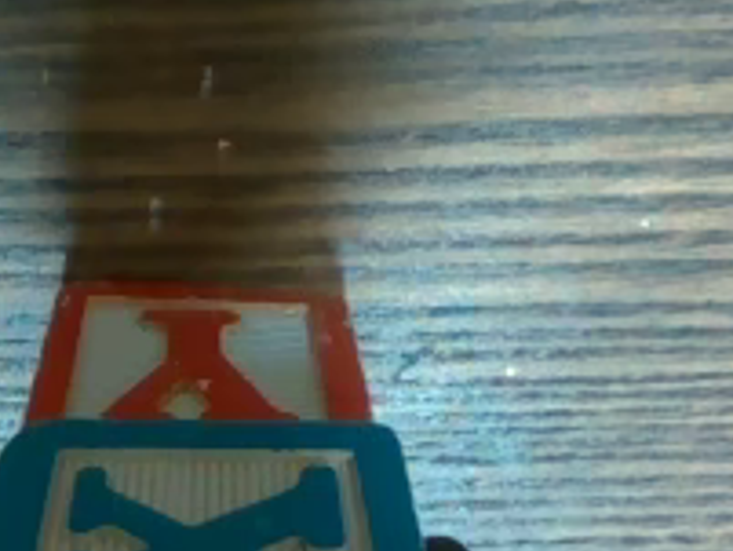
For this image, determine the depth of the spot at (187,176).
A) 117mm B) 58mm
A
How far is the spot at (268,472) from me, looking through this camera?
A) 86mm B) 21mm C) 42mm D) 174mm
A
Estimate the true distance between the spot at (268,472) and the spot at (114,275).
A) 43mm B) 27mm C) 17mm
A
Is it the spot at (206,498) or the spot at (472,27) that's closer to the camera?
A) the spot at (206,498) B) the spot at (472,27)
A
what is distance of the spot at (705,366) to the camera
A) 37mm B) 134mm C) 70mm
B
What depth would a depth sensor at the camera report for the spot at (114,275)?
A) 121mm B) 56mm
A
